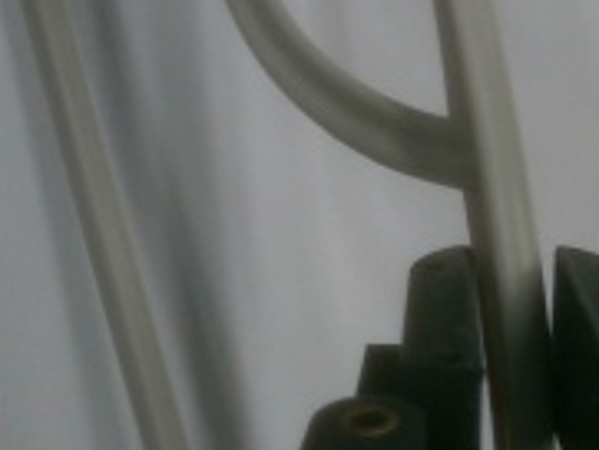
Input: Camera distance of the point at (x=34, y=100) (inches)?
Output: Around 7.5 inches.
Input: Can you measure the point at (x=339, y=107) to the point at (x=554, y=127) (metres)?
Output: It's about 0.148 metres.
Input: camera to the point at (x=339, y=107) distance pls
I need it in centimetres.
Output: Its depth is about 9.6 centimetres.
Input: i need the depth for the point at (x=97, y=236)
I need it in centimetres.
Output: 18.6 centimetres or so.
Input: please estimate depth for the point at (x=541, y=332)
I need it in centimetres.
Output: The depth is 8.2 centimetres.
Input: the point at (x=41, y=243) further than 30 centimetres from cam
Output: no
